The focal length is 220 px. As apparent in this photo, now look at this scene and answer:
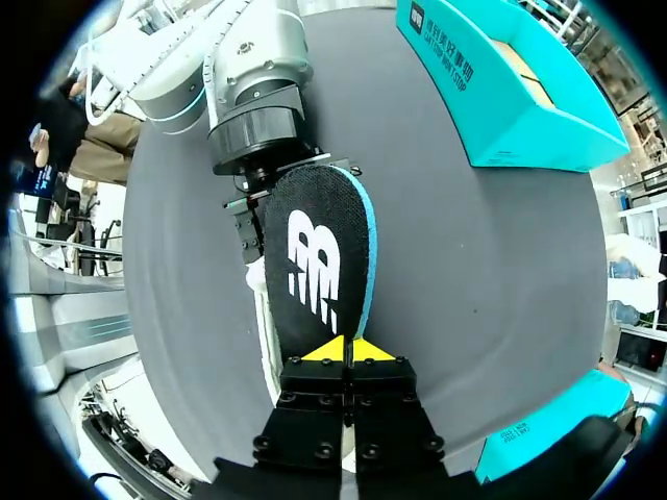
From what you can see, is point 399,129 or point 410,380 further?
point 399,129

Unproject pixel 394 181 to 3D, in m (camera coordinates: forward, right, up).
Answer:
(0.234, 0.050, 0.084)

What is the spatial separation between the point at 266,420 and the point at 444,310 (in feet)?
0.954

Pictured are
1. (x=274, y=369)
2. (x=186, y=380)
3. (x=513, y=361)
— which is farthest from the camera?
(x=186, y=380)

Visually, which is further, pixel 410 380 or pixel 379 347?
pixel 379 347

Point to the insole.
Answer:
(318,261)

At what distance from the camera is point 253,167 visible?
4.97 inches

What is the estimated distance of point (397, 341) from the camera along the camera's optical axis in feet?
0.746

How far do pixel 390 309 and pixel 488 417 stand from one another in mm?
242

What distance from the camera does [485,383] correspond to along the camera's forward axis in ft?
0.698

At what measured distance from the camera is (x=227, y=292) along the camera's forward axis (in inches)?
9.70

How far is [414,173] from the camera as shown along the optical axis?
0.232 meters

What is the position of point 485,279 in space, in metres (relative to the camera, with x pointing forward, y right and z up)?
(0.221, 0.158, -0.027)

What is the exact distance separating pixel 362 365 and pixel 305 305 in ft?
0.155

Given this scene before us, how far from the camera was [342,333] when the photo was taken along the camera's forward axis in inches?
4.18

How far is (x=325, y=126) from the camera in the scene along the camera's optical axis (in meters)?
0.243

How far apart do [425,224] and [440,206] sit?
28 millimetres

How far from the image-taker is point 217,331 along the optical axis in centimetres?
24.7
